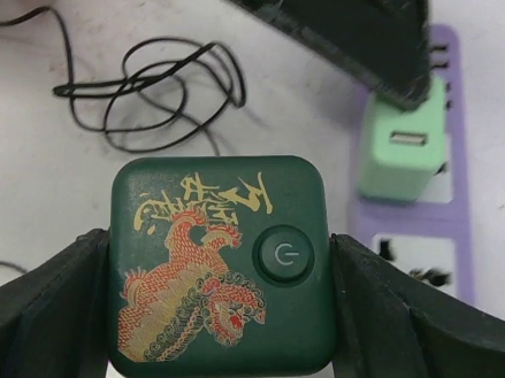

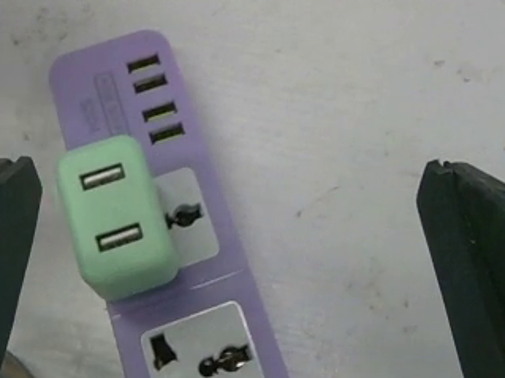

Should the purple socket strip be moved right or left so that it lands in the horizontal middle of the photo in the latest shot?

right

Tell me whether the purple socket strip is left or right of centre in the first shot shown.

right

